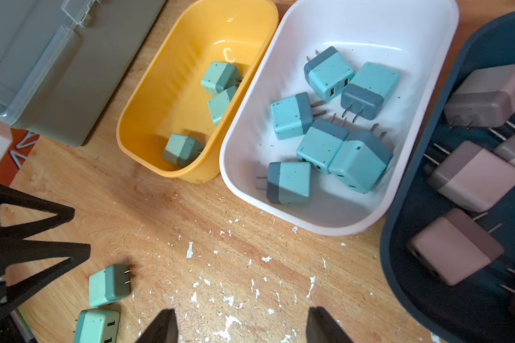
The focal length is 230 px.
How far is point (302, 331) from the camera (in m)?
0.226
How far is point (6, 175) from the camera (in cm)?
52.9
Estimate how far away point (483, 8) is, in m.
0.250
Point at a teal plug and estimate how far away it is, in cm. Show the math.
Position in the image: (97, 323)
Endpoints: (76, 327), (116, 334)
Apparent size = √((116 − 76)² + (334 − 327)²) = 41 px
Actual size ≈ 5.0 cm
Distance = focal length × actual size / apparent size = 230 × 5.0 / 41 = 28.0 cm
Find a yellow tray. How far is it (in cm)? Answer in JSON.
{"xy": [224, 29], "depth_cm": 36.5}
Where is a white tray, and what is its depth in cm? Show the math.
Position in the image: (392, 29)
Endpoints: (258, 68), (419, 126)
Apparent size = √((419 − 258)² + (126 − 68)²) = 171 px
Actual size ≈ 16.7 cm
Distance = focal length × actual size / apparent size = 230 × 16.7 / 171 = 22.5 cm
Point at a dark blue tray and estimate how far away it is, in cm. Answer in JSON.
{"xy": [462, 311], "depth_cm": 18.7}
